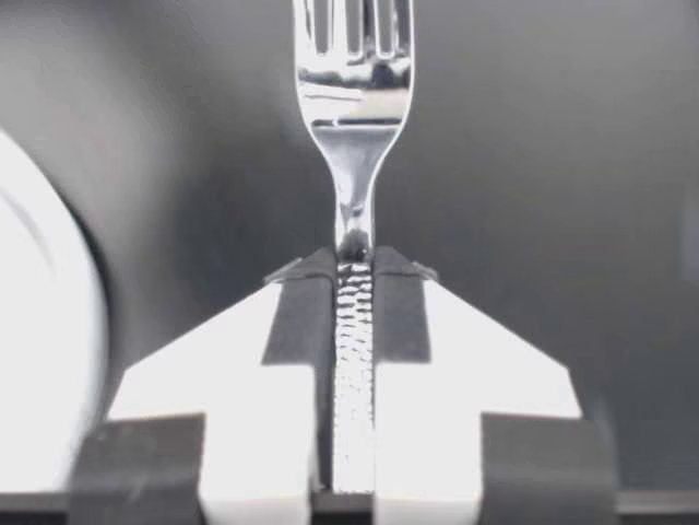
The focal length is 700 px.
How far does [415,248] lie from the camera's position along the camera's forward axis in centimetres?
38.2

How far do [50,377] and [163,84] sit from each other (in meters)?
0.18

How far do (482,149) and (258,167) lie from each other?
12.7 cm

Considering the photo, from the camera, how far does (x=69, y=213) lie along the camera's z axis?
395 mm

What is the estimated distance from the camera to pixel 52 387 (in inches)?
14.54

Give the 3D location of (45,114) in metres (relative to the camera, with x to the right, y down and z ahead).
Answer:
(-0.181, -0.095, 0.417)

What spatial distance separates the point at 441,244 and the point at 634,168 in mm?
114

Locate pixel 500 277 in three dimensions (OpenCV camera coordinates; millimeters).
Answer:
(83, 2, 374)

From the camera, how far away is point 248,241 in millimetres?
388

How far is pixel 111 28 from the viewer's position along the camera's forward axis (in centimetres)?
42.4

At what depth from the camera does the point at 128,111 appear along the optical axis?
0.41 meters

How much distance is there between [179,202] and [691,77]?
0.30 m

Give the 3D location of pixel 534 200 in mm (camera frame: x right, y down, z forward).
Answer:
(103, -40, 383)

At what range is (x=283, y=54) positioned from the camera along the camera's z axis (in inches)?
16.17

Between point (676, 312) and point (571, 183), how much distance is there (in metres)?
0.09

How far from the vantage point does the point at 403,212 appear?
38.7cm

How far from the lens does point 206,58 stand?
0.41 metres

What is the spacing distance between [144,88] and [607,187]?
27.3cm
